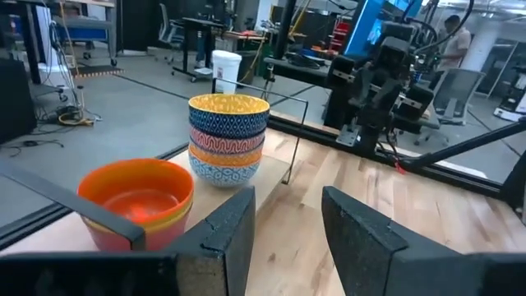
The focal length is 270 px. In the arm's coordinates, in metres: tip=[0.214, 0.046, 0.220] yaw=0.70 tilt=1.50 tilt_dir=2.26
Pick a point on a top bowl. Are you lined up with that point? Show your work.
Top bowl: at (228, 116)
Spot straight below the gripper: below the image
Gap right in the image ~ -0.051 m
Gap up in the image ~ 0.248 m
Image right, in the arm's axes = (cos(yaw), sin(yaw)) = (cos(0.70), sin(0.70)) = (0.765, 0.644)
Image up, in the arm's axes = (-sin(yaw), cos(yaw)) = (-0.644, 0.765)
Move = gap right * image right + gap up * image up = -0.051 * (0.765, 0.644) + 0.248 * (-0.644, 0.765) = (-0.199, 0.157) m
New position = tip + move = (0.214, 0.046) + (-0.199, 0.157) = (0.015, 0.203) m
Length of the move = sqrt((-0.199)**2 + 0.157**2) = 0.253 m
Lined up (within 0.02 m)? 0.253 >= 0.02, so no
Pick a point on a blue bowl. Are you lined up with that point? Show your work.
Blue bowl: at (222, 176)
Spot straight below the gripper: below the image
Gap right in the image ~ -0.049 m
Gap up in the image ~ 0.254 m
Image right, in the arm's axes = (cos(yaw), sin(yaw)) = (cos(0.70), sin(0.70)) = (0.765, 0.644)
Image up, in the arm's axes = (-sin(yaw), cos(yaw)) = (-0.644, 0.765)
Move = gap right * image right + gap up * image up = -0.049 * (0.765, 0.644) + 0.254 * (-0.644, 0.765) = (-0.201, 0.163) m
New position = tip + move = (0.214, 0.046) + (-0.201, 0.163) = (0.013, 0.209) m
Length of the move = sqrt((-0.201)**2 + 0.163**2) = 0.259 m
Lined up (within 0.02 m)? 0.259 >= 0.02, so no
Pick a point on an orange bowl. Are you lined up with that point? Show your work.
Orange bowl: at (141, 188)
Spot straight below the gripper: below the image
Gap right in the image ~ -0.147 m
Gap up in the image ~ 0.207 m
Image right, in the arm's axes = (cos(yaw), sin(yaw)) = (cos(0.70), sin(0.70)) = (0.765, 0.644)
Image up, in the arm's axes = (-sin(yaw), cos(yaw)) = (-0.644, 0.765)
Move = gap right * image right + gap up * image up = -0.147 * (0.765, 0.644) + 0.207 * (-0.644, 0.765) = (-0.246, 0.064) m
New position = tip + move = (0.214, 0.046) + (-0.246, 0.064) = (-0.032, 0.110) m
Length of the move = sqrt((-0.246)**2 + 0.064**2) = 0.254 m
Lined up (within 0.02 m)? 0.254 >= 0.02, so no
